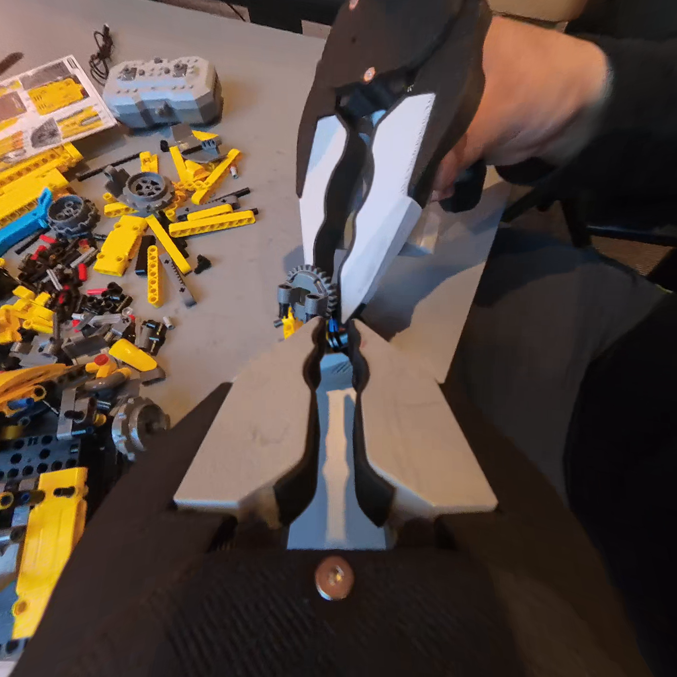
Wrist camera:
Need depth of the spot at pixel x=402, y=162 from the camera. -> 140 millimeters.
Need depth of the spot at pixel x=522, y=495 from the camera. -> 64 millimeters.
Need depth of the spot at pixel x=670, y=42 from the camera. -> 194 millimeters.
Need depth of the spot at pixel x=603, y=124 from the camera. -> 195 millimeters.
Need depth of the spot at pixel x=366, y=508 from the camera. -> 75 millimeters.
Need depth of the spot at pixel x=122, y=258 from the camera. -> 270 millimeters.
